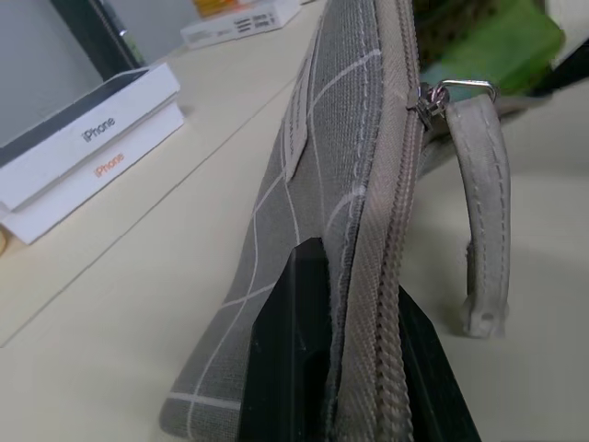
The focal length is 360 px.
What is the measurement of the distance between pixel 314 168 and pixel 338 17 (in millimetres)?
43

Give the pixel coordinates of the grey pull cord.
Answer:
(480,230)

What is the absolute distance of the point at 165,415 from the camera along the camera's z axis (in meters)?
0.12

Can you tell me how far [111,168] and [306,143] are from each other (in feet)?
0.86

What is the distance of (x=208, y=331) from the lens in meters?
0.14

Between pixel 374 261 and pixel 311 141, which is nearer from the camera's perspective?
pixel 374 261

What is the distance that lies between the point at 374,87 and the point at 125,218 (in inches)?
9.17

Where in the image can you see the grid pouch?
(322, 198)

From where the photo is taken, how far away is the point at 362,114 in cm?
8.0

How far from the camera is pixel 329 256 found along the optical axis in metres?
0.07

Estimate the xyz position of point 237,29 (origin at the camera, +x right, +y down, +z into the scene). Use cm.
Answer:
(-8.4, -28.6, 53.3)

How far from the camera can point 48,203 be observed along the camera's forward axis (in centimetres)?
28.8

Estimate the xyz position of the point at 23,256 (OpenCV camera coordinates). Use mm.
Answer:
(-210, 26, 278)

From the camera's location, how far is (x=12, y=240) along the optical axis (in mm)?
304

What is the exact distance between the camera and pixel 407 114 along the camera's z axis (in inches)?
3.01

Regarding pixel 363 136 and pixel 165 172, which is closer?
pixel 363 136

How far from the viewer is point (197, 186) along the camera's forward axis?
25.8 centimetres

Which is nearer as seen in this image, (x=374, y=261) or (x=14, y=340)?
(x=374, y=261)

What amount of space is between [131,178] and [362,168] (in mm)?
288
